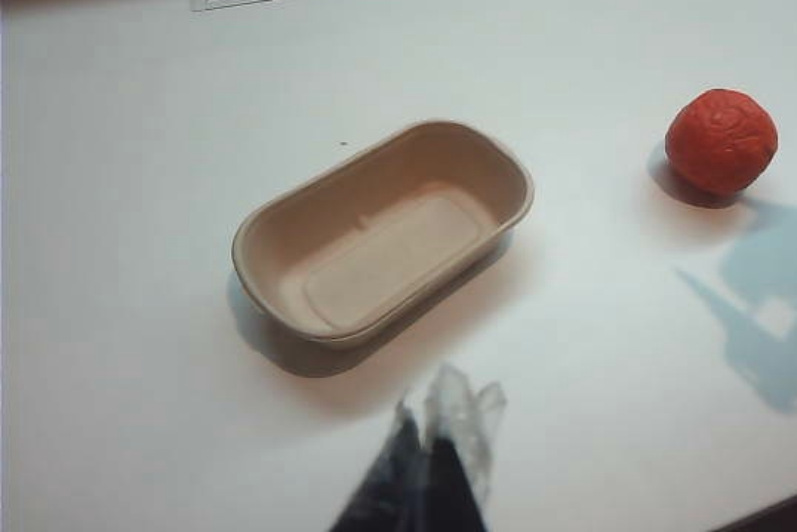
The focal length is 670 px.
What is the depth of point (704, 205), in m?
0.50
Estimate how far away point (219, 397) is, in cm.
38.9
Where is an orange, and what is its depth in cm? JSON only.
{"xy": [722, 141], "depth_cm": 46.1}
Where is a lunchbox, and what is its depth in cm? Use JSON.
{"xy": [384, 231], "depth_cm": 47.1}
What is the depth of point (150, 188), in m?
0.49
